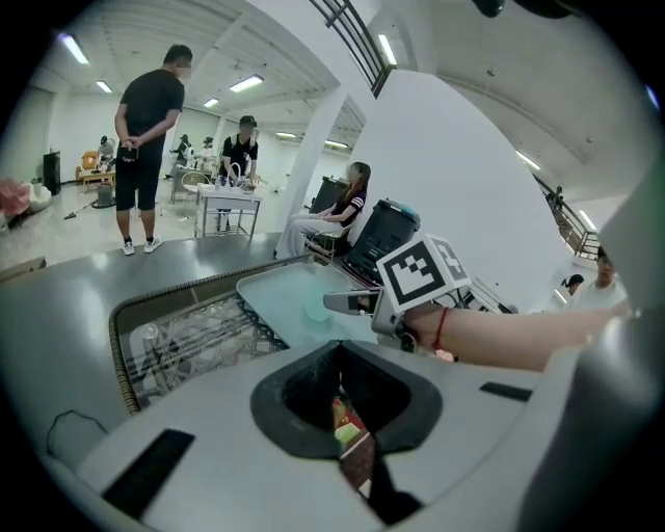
> Which is at a greater distance from the camera, the point at (264,223) or the point at (395,244)? Answer in a sentence.
In terms of distance to the camera, between the point at (264,223) and the point at (395,244) the larger belongs to the point at (264,223).
> Identify whichever of the point at (216,208) and the point at (321,249) lies farther from the camera. Answer in a sentence.
Between the point at (216,208) and the point at (321,249), the object deeper in the scene is the point at (321,249).
> Which is closest to the camera between the point at (198,179) and the point at (260,200)? Answer in a sentence.
Depth-wise, of the point at (198,179) and the point at (260,200), the nearer is the point at (260,200).
> distance camera the point at (241,304)
A rough figure will do. Answer in a sentence.
The point at (241,304) is at a depth of 1 foot.
> In three-dimensional space, how far apart are the point at (395,244) and the point at (241,304)? A rough figure will do. Answer in a sentence.
The estimated distance from the point at (241,304) to the point at (395,244) is 6 feet.
